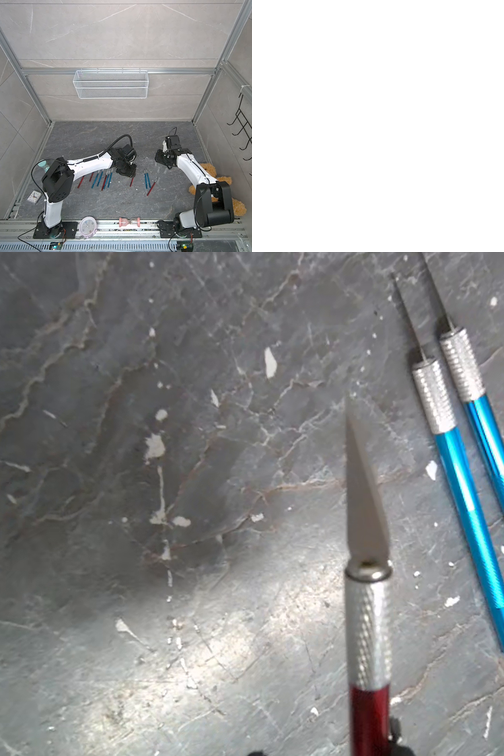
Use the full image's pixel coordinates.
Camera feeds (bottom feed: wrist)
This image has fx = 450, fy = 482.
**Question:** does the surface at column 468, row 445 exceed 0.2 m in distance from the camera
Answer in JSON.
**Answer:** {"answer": false}

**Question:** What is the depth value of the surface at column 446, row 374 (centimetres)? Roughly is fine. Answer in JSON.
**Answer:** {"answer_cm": 13}

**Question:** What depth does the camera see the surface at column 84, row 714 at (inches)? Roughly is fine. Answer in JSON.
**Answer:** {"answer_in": 5}

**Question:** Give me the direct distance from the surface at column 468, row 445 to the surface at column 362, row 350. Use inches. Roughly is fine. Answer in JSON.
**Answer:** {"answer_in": 2}

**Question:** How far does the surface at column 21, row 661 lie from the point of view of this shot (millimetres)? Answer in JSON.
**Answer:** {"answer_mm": 128}

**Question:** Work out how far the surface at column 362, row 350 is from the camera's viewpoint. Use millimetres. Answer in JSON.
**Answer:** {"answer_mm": 129}

